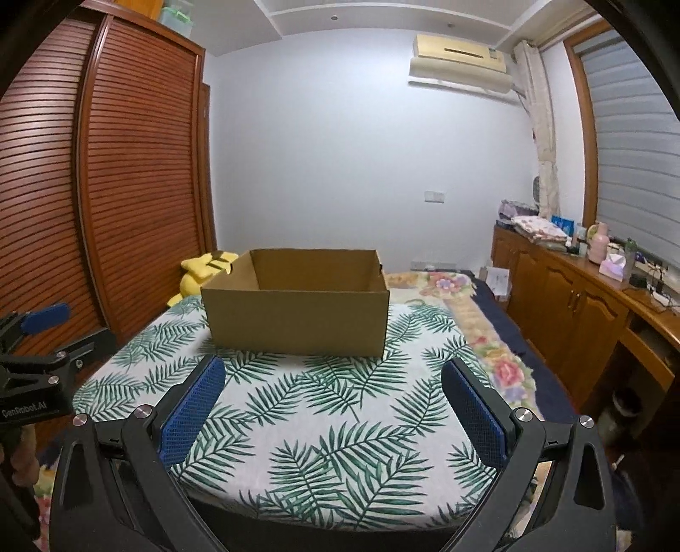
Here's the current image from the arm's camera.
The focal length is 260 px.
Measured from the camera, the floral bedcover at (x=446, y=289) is 130.1 centimetres away.
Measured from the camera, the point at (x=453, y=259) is 215.0 centimetres away.
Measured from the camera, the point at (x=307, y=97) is 176.1 centimetres away.
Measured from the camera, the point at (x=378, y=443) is 26.4 centimetres away.
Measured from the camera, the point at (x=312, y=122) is 184.4 centimetres away.
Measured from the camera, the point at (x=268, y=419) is 30.0 centimetres away.
